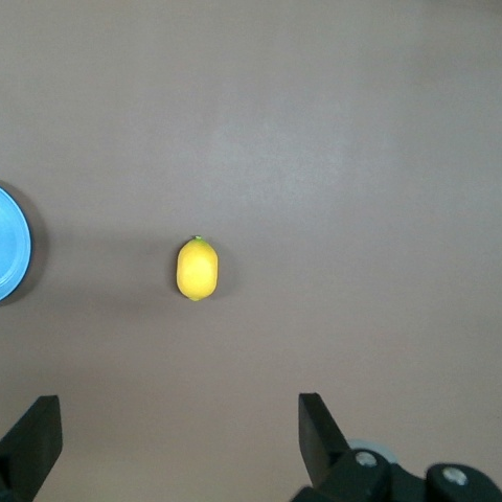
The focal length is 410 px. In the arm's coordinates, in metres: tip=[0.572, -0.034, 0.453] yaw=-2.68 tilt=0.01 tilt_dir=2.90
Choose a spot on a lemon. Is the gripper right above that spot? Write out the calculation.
Lemon: pixel (198, 269)
Where the gripper would land: (194, 259)
Offset right in the picture: about 0.005 m
Offset up in the picture: about -0.013 m
Picture right, in the arm's axes = (cos(yaw), sin(yaw)) = (cos(-2.68), sin(-2.68)) = (-0.895, -0.445)
Picture up, in the arm's axes = (-sin(yaw), cos(yaw)) = (0.445, -0.895)
Move = offset right * picture right + offset up * picture up = 0.005 * (-0.895, -0.445) + (-0.013) * (0.445, -0.895) = (-0.010, 0.009) m
New position = tip + move = (0.572, -0.034) + (-0.010, 0.009) = (0.562, -0.025) m
Length of the move = sqrt((-0.010)^2 + 0.009^2) = 0.013 m
Lined up (within 0.02 m)? 0.013 < 0.02, so yes
